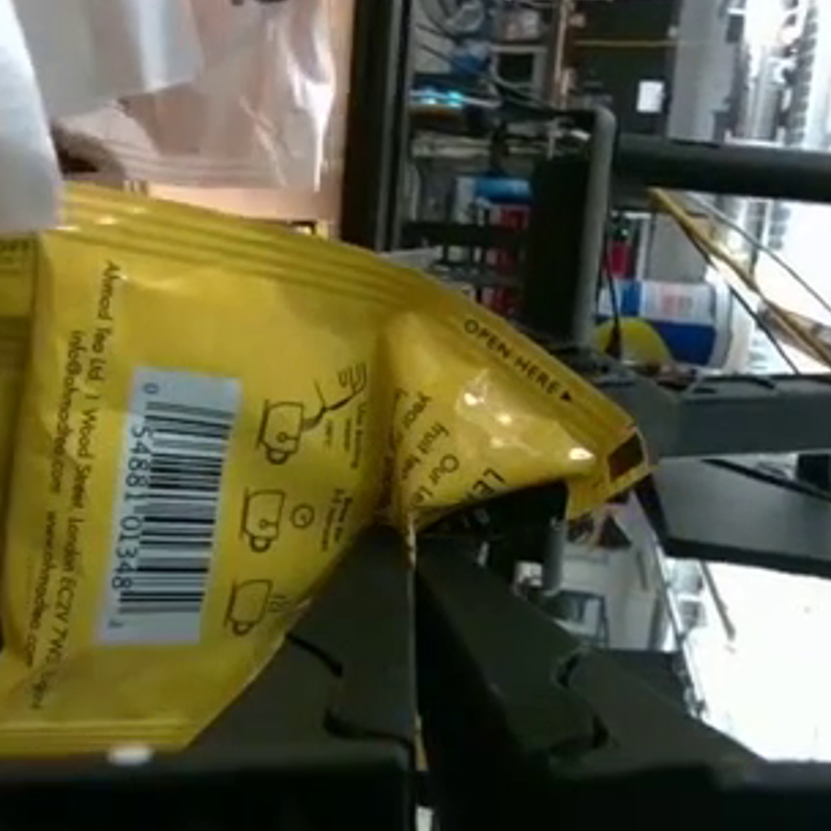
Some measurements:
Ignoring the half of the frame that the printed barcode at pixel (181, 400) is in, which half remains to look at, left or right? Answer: Right.
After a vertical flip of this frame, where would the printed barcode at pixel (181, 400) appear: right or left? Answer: Left.
